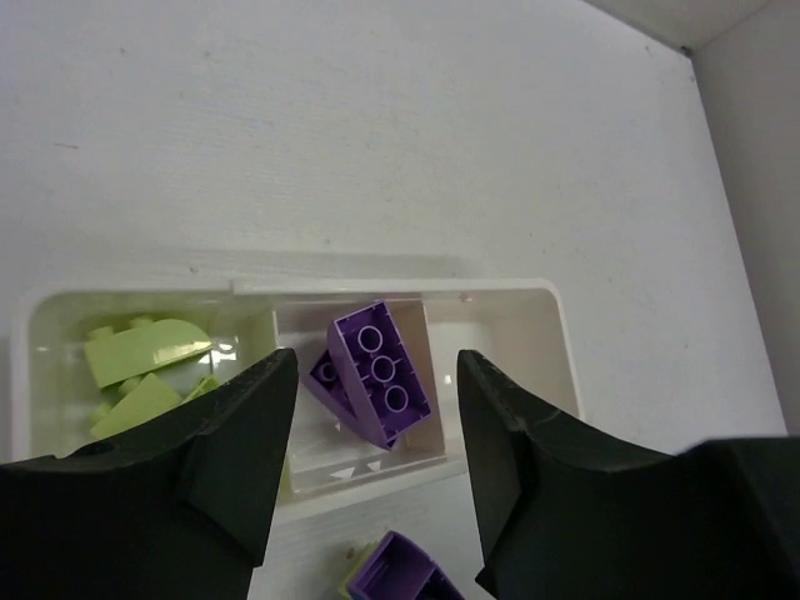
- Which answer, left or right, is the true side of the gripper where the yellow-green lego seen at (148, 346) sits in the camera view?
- Left
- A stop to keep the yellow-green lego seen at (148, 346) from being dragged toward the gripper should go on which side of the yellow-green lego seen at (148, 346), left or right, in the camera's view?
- Right
